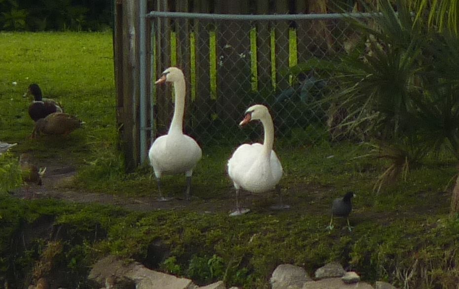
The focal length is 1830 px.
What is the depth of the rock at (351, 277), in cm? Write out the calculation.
Opposite edges: (341, 278), (360, 276)
True span ≈ 11.6 cm
Span in pixels = √((360 - 341)² + (278 - 276)²) = 19 px
Depth = focal length × true span / span in pixels = 1830 × 11.6 / 19 = 1117.3 cm
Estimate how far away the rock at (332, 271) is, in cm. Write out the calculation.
Opposite edges: (314, 274), (346, 271)
True span ≈ 20.2 cm
Span in pixels = √((346 - 314)² + (274 - 271)²) = 32 px
Depth = focal length × true span / span in pixels = 1830 × 20.2 / 32 = 1155.2 cm
